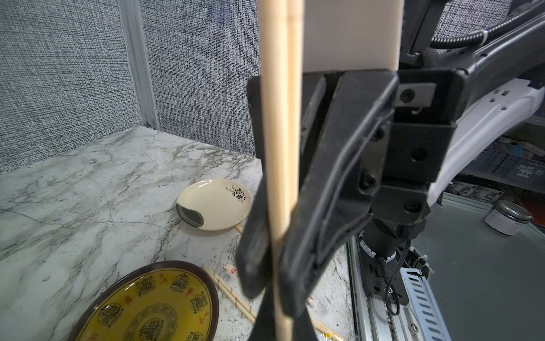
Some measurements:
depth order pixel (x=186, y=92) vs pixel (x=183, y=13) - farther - pixel (x=186, y=92)
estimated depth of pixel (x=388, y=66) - 0.07 m
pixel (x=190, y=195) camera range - 0.40 m
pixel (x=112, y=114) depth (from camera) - 0.58 m
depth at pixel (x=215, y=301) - 0.25 m
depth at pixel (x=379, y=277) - 0.32 m
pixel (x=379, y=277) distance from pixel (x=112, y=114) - 0.79 m
